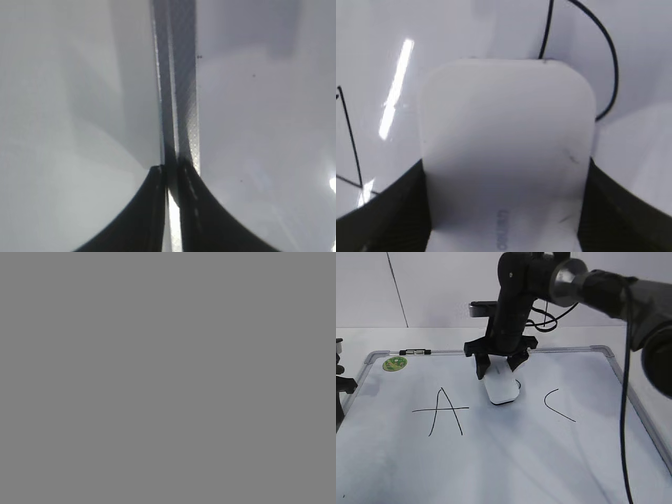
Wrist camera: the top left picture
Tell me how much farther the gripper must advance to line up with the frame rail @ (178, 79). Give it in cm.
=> Along the gripper's pointing direction, the frame rail @ (178, 79) lies ahead of the fingertips by 1.9 cm.
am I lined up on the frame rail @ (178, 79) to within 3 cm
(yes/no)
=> No.
